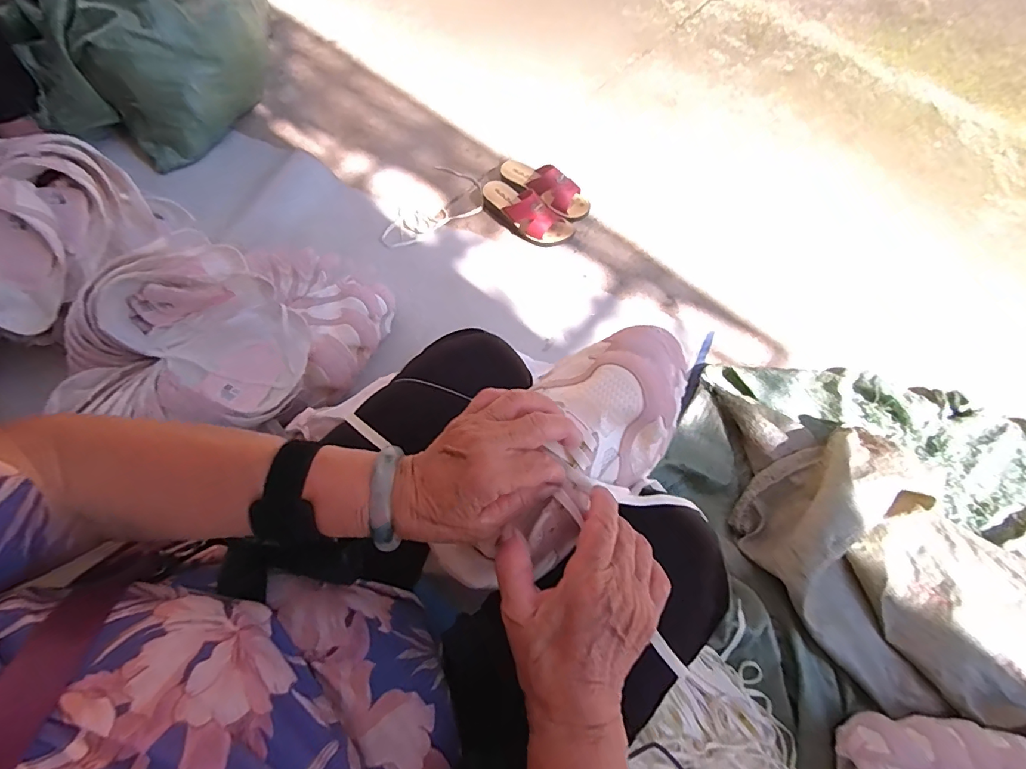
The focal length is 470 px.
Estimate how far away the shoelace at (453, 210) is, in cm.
104.9
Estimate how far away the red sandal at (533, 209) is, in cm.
101.5
